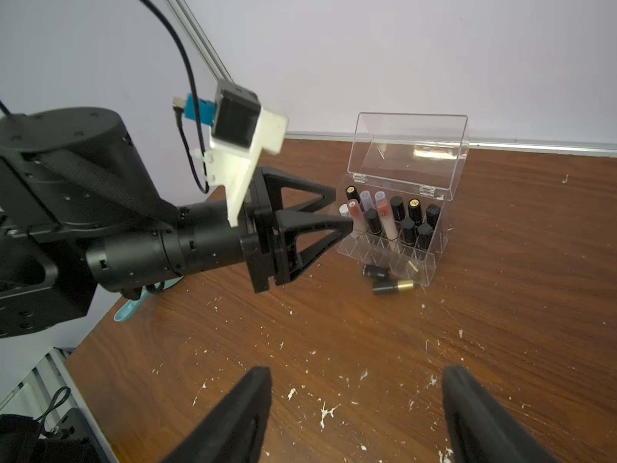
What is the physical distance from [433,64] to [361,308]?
0.425 meters

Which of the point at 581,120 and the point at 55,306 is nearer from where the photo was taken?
the point at 55,306

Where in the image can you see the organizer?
[407,147]

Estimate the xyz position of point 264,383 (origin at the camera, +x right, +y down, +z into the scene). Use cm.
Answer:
(-1.4, 4.9, 9.3)

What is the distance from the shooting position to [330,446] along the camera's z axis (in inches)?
12.57

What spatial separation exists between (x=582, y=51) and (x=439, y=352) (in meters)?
0.440

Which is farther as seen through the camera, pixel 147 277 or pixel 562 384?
pixel 562 384

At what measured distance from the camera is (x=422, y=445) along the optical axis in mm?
277

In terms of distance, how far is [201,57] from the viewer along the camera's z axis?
2.417ft

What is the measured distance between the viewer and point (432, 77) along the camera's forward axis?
1.509 feet

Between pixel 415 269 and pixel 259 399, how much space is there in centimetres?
34.9

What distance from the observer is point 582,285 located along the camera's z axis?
28.9cm

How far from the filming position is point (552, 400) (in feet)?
0.809

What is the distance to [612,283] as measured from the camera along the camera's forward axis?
10.86 inches

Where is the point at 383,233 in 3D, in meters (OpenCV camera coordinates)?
(0.133, 0.004, 0.431)

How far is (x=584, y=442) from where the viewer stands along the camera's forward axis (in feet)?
0.722

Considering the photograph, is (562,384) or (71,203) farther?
(562,384)

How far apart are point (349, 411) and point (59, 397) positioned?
0.582 meters
